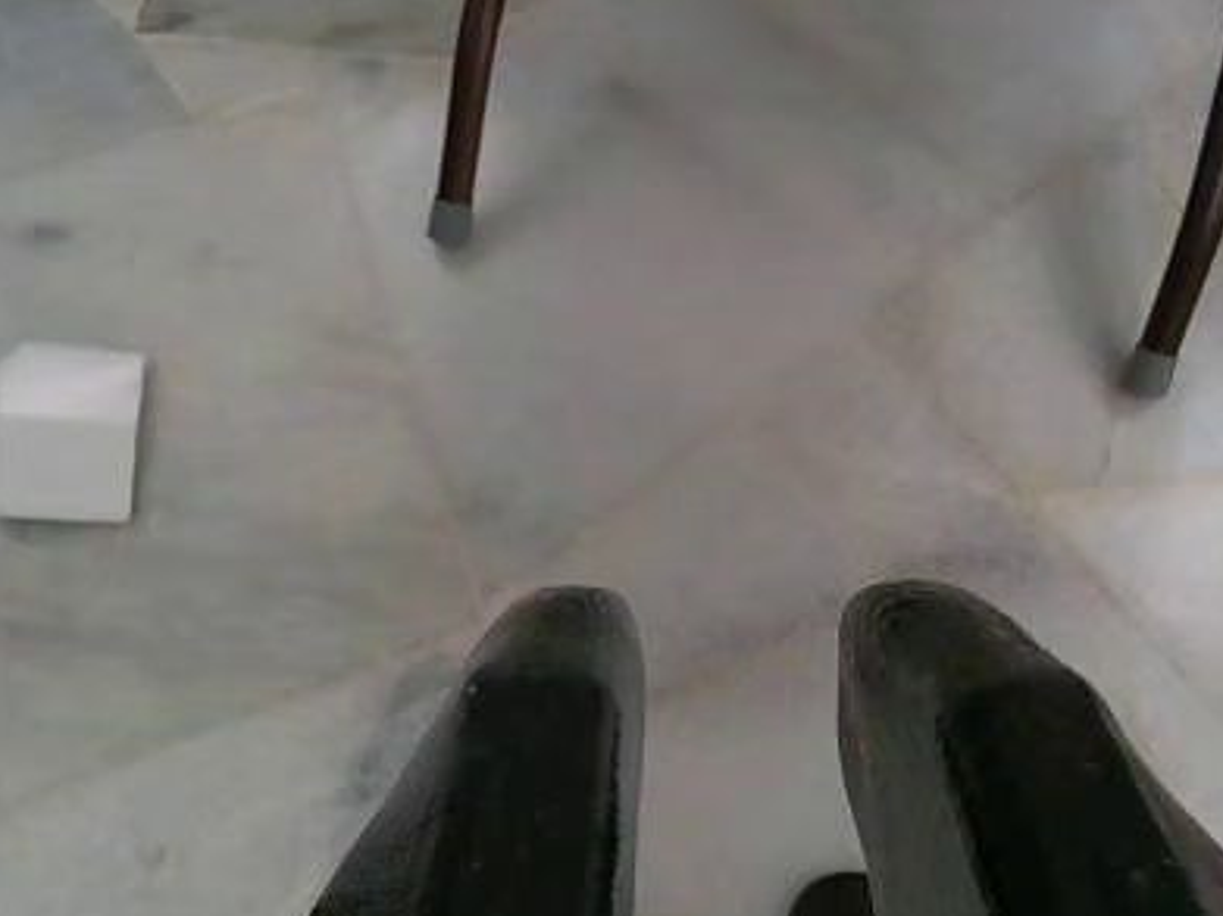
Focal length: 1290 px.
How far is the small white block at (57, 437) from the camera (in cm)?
76.8
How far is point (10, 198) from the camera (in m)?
0.795
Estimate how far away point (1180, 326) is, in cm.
68.5
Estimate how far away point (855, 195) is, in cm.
76.4
